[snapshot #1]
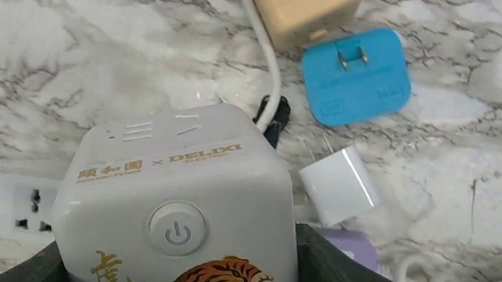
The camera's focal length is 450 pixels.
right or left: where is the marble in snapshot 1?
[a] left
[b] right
a
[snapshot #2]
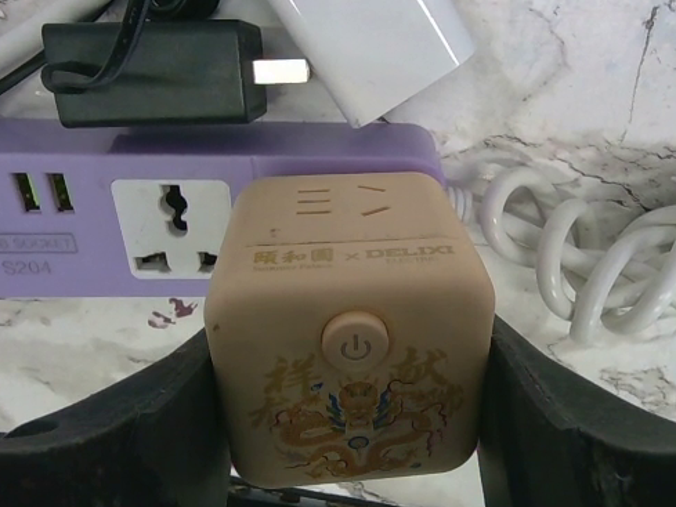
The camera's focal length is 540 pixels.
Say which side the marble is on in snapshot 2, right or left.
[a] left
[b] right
b
